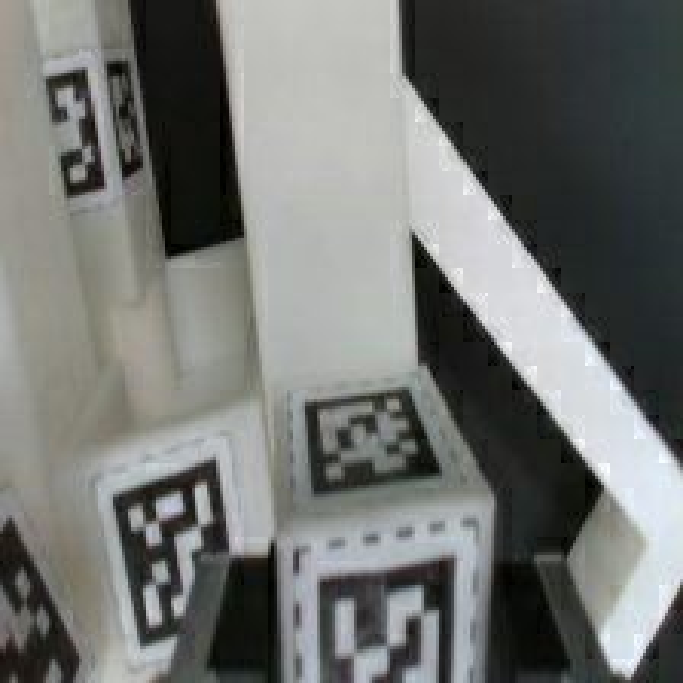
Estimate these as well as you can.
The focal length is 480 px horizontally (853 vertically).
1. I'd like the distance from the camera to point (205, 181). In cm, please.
approximately 18.3 centimetres
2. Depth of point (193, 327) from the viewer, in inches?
approximately 6.7 inches
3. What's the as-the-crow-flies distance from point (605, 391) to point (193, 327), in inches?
approximately 5.8 inches
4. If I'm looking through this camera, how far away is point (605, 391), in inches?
approximately 6.9 inches
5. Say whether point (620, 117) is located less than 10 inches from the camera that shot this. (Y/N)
Y
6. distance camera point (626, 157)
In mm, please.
approximately 191 millimetres
